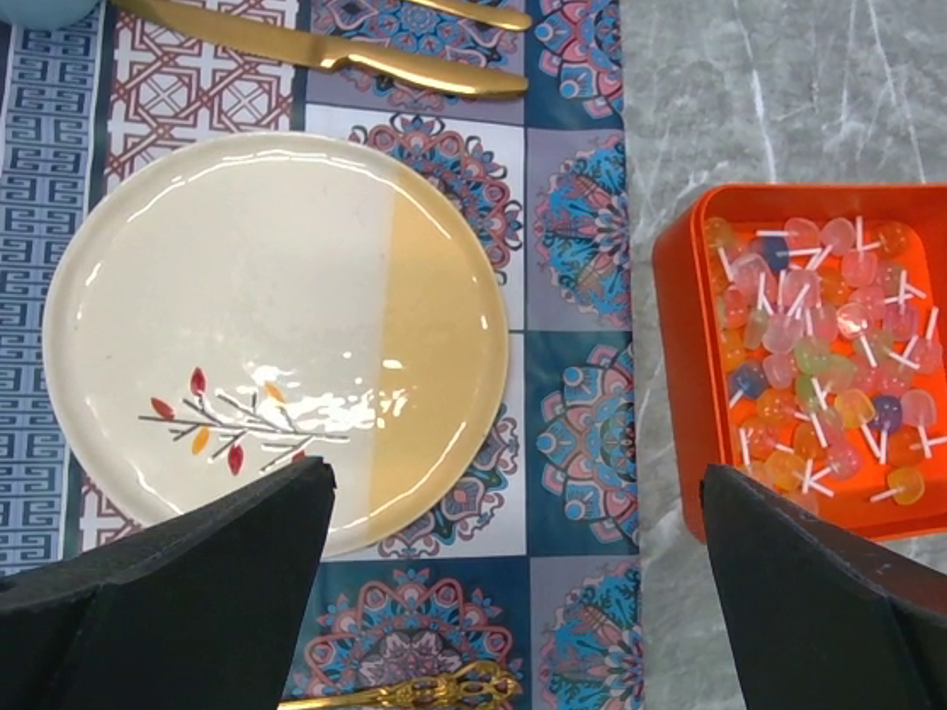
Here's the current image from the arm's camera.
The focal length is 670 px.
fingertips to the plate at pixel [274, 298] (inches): 8.7
